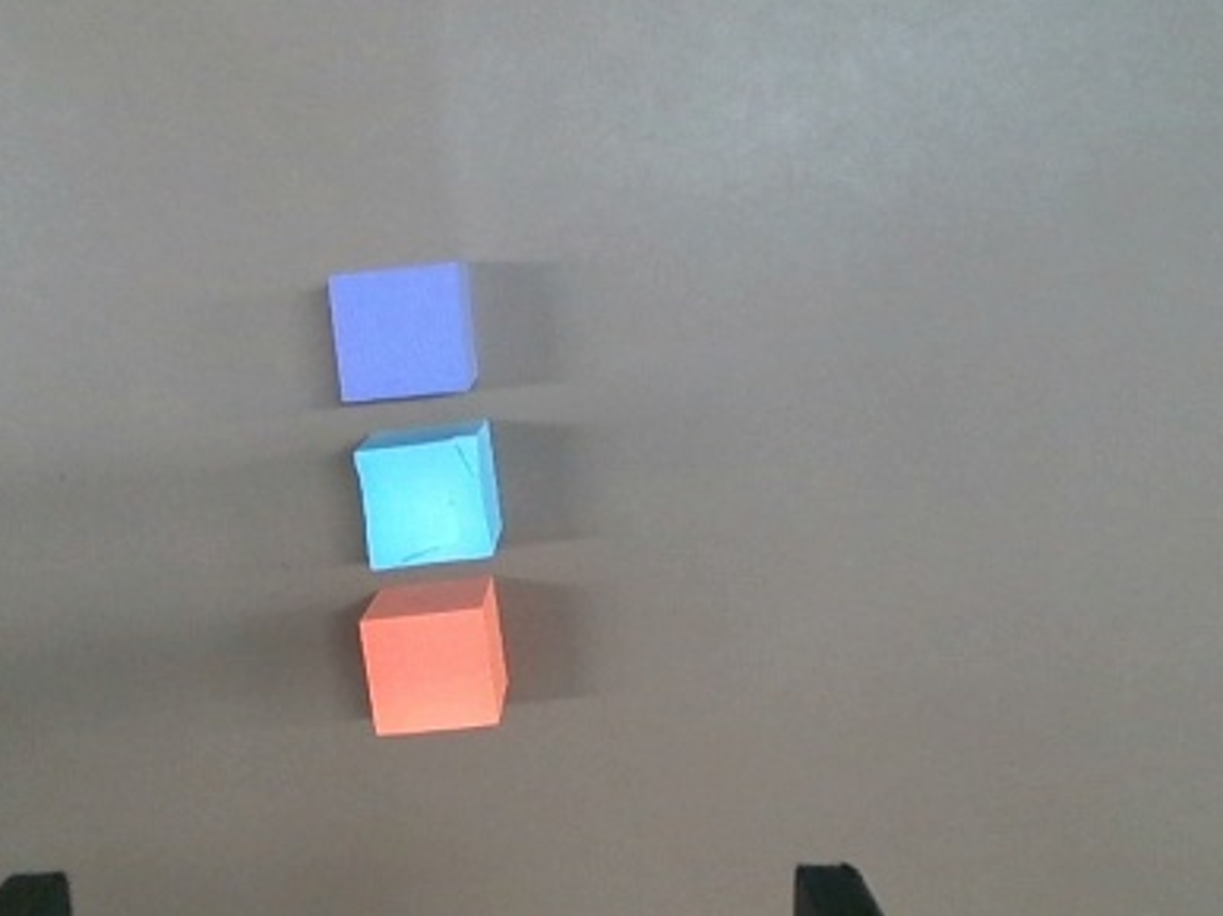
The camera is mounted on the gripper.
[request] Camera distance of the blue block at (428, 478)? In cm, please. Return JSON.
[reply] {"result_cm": 58.3}
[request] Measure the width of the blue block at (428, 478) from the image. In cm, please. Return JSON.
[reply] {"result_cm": 6.4}
